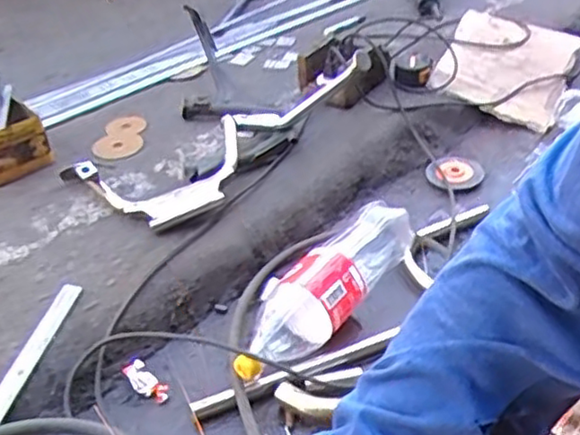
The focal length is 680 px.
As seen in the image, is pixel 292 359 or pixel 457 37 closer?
pixel 292 359

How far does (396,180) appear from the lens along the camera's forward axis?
3.801 feet

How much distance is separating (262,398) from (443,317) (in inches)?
17.08

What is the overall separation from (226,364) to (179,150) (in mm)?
449

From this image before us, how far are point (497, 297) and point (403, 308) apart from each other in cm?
56.0

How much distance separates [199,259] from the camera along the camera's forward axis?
3.075ft

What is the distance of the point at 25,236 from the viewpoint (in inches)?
38.06

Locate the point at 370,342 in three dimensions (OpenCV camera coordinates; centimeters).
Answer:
(10.0, 15.5, 83.9)

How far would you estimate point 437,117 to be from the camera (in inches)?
50.08

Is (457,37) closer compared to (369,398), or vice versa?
(369,398)

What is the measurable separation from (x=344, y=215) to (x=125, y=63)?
0.66m

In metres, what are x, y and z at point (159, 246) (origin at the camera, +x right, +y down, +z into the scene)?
(-0.182, 0.040, 0.951)

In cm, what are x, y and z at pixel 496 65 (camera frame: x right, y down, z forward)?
(43.6, -32.0, 141.6)

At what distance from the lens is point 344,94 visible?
1.22 meters

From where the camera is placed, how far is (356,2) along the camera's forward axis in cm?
177.8

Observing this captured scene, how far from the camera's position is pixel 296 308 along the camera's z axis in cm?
81.0

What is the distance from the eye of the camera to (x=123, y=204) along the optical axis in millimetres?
995

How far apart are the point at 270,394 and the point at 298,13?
117.5 cm

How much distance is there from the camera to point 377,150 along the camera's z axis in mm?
1181

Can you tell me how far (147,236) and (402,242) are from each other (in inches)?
14.24

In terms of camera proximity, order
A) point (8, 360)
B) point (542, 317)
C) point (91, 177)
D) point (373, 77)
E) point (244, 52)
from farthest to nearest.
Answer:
point (244, 52), point (373, 77), point (91, 177), point (8, 360), point (542, 317)

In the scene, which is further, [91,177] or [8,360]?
[91,177]

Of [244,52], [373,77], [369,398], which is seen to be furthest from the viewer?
[244,52]
